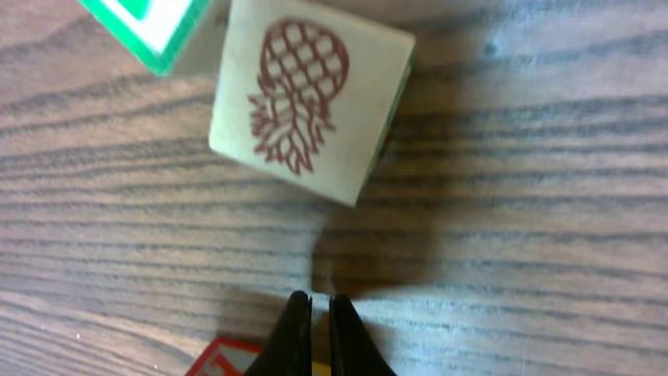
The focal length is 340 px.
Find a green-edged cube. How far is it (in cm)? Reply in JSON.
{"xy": [147, 26], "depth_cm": 5.9}
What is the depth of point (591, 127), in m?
0.07
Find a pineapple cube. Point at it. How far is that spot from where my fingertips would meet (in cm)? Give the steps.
Where the fingertips would meet: pixel (330, 311), depth ≈ 9.5 cm
Pineapple cube: pixel (308, 99), depth ≈ 5.6 cm
Forward = object depth − fingertip depth = 5.6 − 9.5 = -3.9 cm
Right of the fingertips ≈ -0.4 cm
Down from the fingertips ≈ -4.9 cm
Total distance = √(forward² + right² + down²) = √((-3.9)² + (-0.4)² + (-4.9)²) = 6.3 cm
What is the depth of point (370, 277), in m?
0.10
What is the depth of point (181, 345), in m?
0.13
